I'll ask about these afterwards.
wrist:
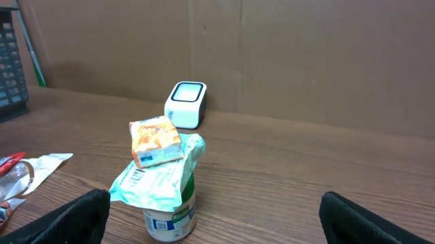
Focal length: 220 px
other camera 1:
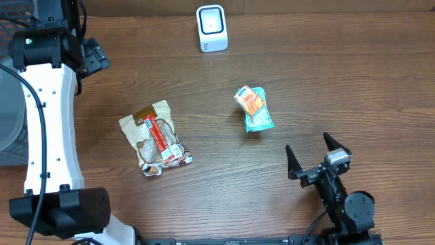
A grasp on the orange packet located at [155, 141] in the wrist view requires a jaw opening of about 2.1 inches.
